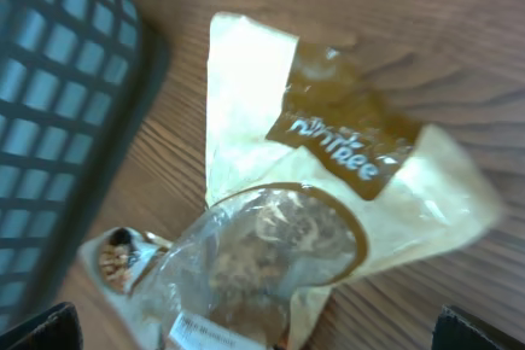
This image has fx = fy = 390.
The approach depth from the fingertips to the packet is about 8.9 centimeters.
Laterally, the packet lies away from the gripper tips by 4.3 centimeters to the right.
